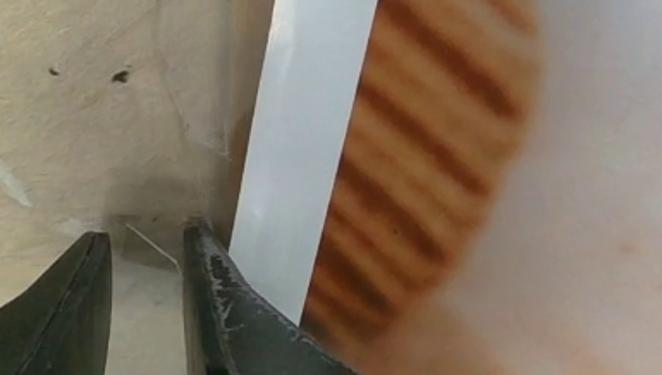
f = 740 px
**3 inches — is pixel (291, 141) closer than that to the camera?**
no

**Measure pixel (310, 222) to pixel (42, 164), straight line. Report lengths in inches. Reply in plain English.**
About 2 inches, straight-line.

**Is pixel (9, 105) less than 2 inches out from the lens?**
no

**Could you estimate how far pixel (650, 269) is from the camera (inches)? Reply in plain English.**
I'd estimate 6 inches.

**Does pixel (310, 222) lie beyond 7 inches of the camera?**
no

**Judging from the image, how far is pixel (288, 45) from pixel (650, 269) (inches)? Reply in plain English.**
The distance is about 3 inches.

